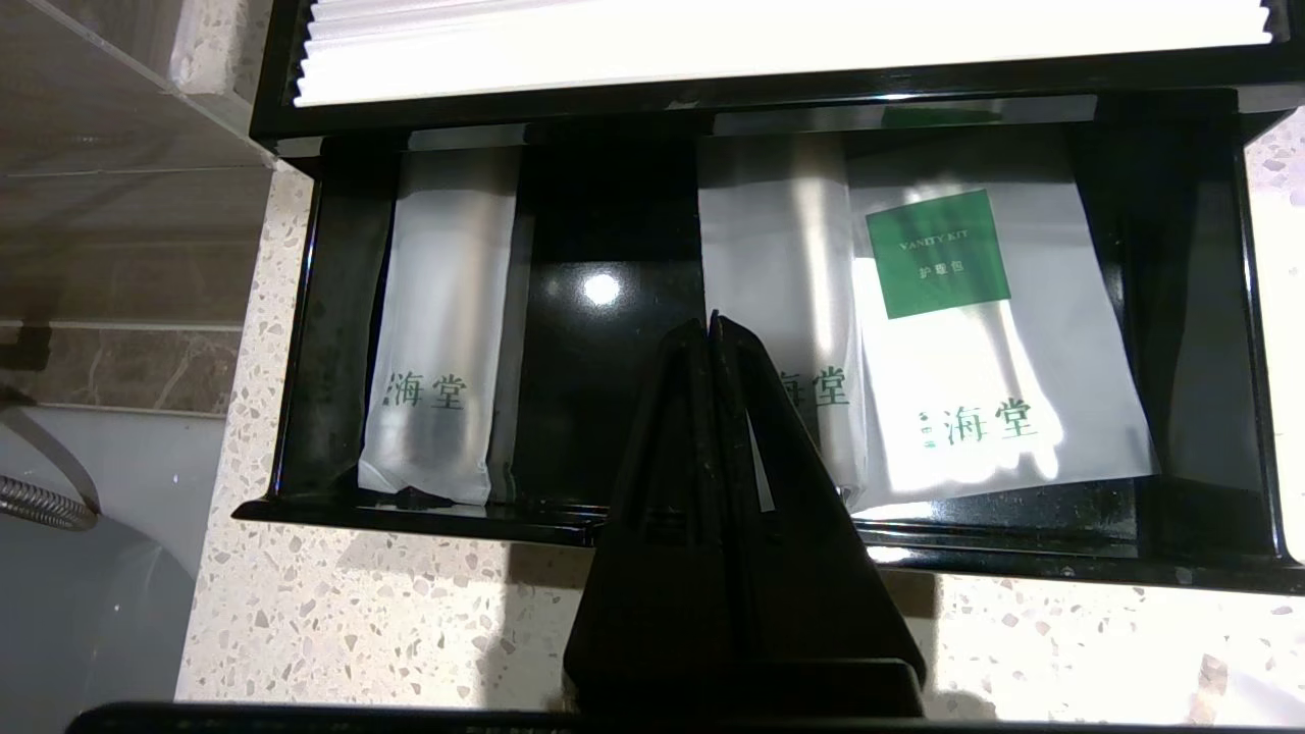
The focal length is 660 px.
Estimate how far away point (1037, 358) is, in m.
0.152
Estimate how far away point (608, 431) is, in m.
0.184
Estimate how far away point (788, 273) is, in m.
0.163
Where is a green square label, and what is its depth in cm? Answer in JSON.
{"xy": [931, 236], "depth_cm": 16.2}
